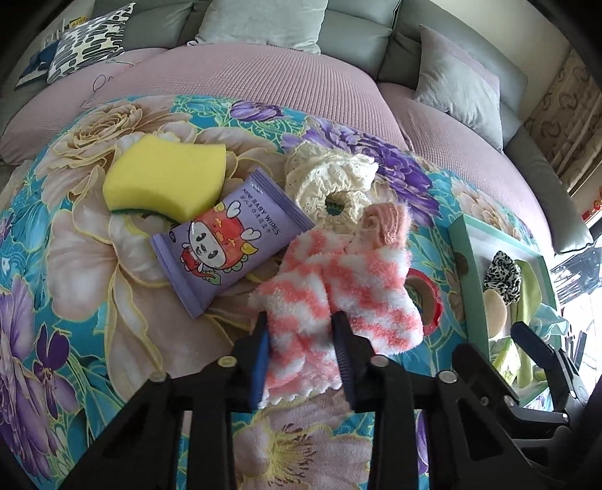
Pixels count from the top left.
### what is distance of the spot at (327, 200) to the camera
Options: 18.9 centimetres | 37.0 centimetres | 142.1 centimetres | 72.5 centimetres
18.9 centimetres

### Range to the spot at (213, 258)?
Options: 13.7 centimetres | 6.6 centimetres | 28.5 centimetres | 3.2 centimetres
13.7 centimetres

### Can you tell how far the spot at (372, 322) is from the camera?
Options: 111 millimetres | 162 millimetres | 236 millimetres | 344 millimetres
111 millimetres

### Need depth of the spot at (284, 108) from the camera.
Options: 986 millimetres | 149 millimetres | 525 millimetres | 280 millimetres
280 millimetres

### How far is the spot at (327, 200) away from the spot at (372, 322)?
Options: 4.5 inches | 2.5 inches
4.5 inches

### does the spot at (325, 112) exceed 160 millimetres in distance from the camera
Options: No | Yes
Yes

